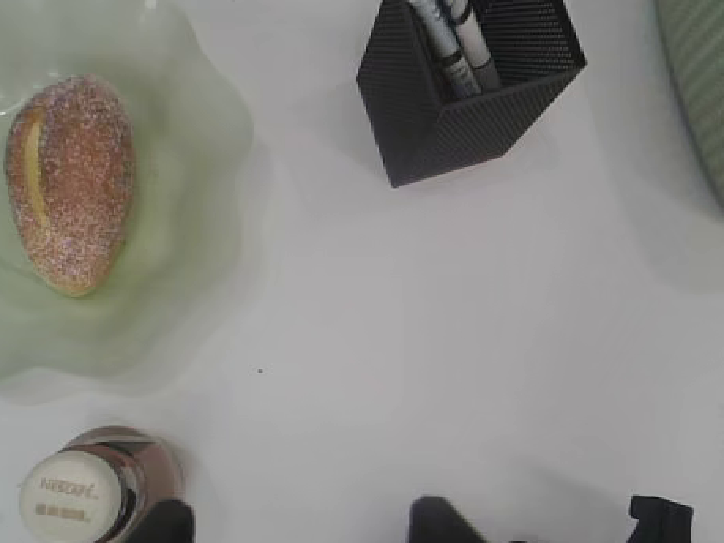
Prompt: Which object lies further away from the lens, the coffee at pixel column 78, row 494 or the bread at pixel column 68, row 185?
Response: The farther one is the bread.

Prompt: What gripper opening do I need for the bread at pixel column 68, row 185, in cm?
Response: That'd be about 6.1 cm.

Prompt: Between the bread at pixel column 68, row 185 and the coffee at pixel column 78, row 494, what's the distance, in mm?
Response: Somewhere around 177 mm.

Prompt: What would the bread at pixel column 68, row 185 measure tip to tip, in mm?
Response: Looks like 112 mm.

